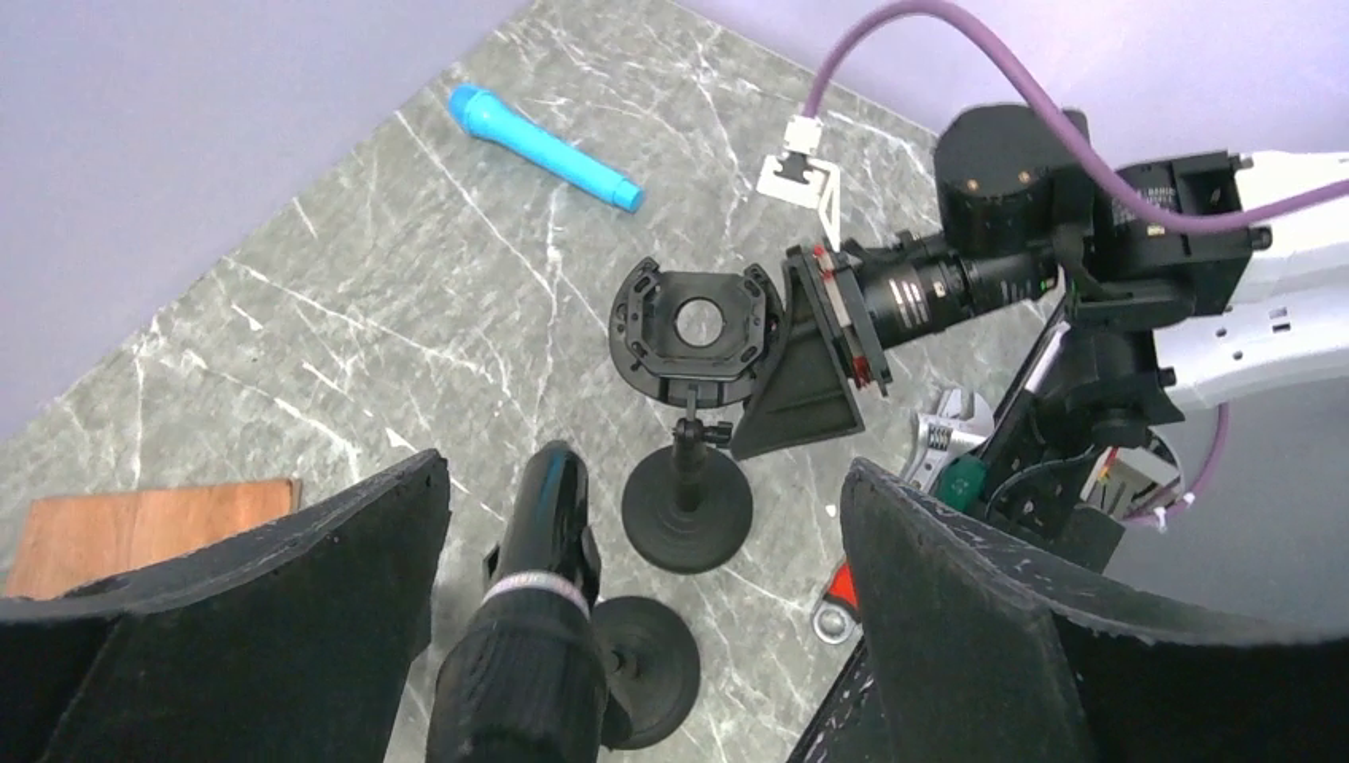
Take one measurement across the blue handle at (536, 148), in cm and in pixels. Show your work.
Actual size ≈ 23.4 cm
Edges: (452, 95), (634, 210)
Size in the image = sqrt((634 - 452)^2 + (210 - 95)^2) = 215 px
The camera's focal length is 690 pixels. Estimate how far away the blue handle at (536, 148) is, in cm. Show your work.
Depth = focal length * actual size / size in the image = 690 * 23.4 / 215 = 75.1 cm
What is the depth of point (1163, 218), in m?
0.327
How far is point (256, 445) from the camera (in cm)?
60.9
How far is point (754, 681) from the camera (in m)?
0.529
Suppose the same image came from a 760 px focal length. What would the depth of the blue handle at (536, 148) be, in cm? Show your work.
Depth = focal length * actual size / size in the image = 760 * 23.4 / 215 = 82.7 cm
